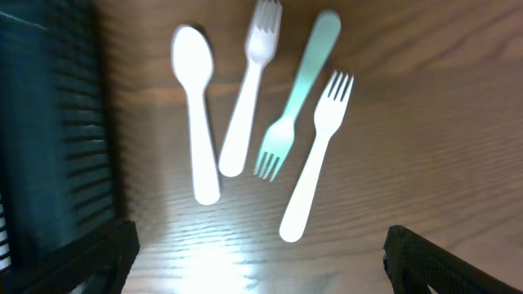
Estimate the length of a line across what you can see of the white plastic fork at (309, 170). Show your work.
True size: about 16.6 cm
Edges: (286, 241), (342, 74)
Size in pixels = sqrt((342 - 286)^2 + (241 - 74)^2) = 176 px
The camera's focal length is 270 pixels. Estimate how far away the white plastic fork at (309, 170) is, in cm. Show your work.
Depth = focal length * true size / size in pixels = 270 * 16.6 / 176 = 25.5 cm
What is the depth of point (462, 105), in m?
0.245
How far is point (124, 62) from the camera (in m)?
0.248
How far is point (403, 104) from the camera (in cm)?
24.6
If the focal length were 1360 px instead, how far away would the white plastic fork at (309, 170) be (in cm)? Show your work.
Depth = focal length * true size / size in pixels = 1360 * 16.6 / 176 = 128.3 cm
